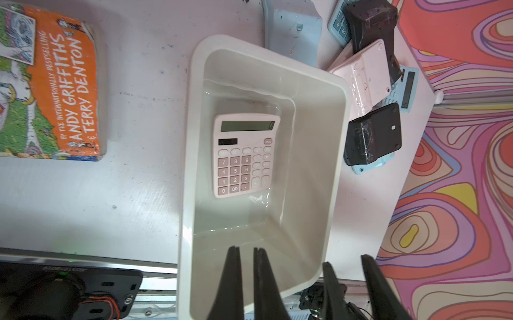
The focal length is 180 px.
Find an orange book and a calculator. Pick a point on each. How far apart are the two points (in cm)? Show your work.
Orange book: pixel (50, 92), depth ~ 17.8 cm
Calculator: pixel (244, 132), depth ~ 32.1 cm
Difference in the image plane ~ 18.4 cm
Depth difference = 32.1 - 17.8 = 14.3 cm
Straight-line distance = sqrt(difference in the image plane**2 + depth difference**2) = sqrt(18.4**2 + 14.3**2) = 23.3 cm
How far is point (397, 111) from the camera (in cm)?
43.6
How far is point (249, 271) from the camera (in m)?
0.075
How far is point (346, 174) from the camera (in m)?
0.502
